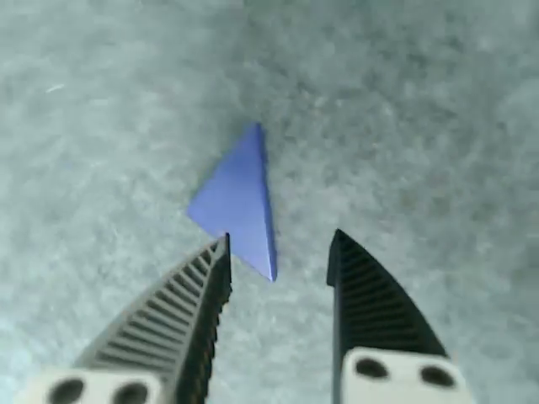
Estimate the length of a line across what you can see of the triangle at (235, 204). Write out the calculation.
True size: about 3.5 cm
Endpoints: (186, 210), (269, 201)
Size in the image = sqrt((269 - 186)^2 + (210 - 201)^2) = 83 px
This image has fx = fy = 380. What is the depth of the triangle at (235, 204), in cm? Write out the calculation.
Depth = focal length * true size / size in the image = 380 * 3.5 / 83 = 16.0 cm
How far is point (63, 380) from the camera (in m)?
0.070
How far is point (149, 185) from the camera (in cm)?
16.5
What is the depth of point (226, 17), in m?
0.141
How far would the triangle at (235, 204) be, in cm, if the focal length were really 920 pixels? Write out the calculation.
Depth = focal length * true size / size in the image = 920 * 3.5 / 83 = 38.8 cm
